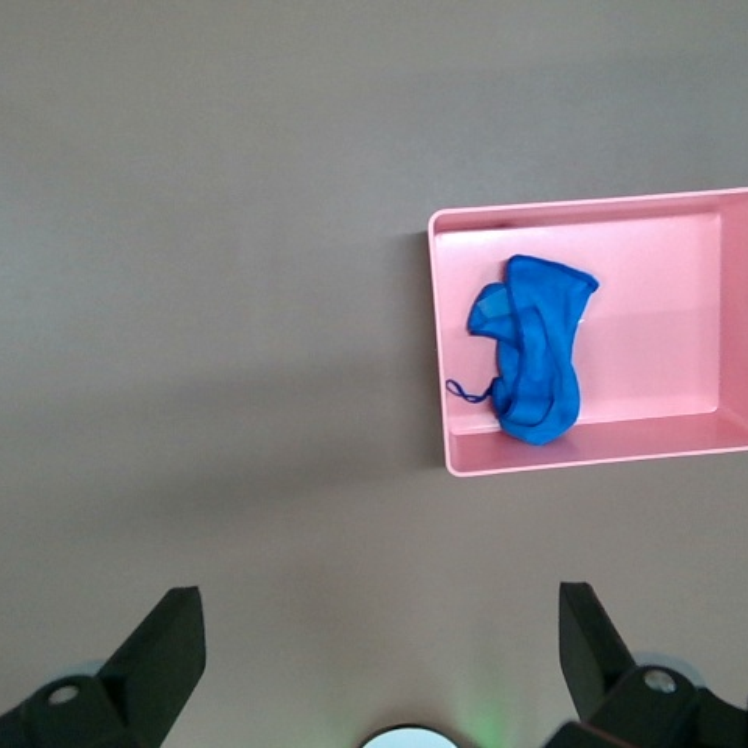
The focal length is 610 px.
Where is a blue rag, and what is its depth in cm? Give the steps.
Position in the image: (530, 312)
Edge pixels: (502, 427), (558, 264)
Apparent size = √((558 − 502)² + (427 − 264)²) = 172 px
True size ≈ 17.5 cm
Depth = focal length × true size / apparent size = 610 × 17.5 / 172 = 62.1 cm
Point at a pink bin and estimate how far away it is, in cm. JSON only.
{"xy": [678, 351], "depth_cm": 64.5}
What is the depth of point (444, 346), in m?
0.635
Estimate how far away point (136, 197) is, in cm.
59.7
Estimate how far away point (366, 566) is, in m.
0.679
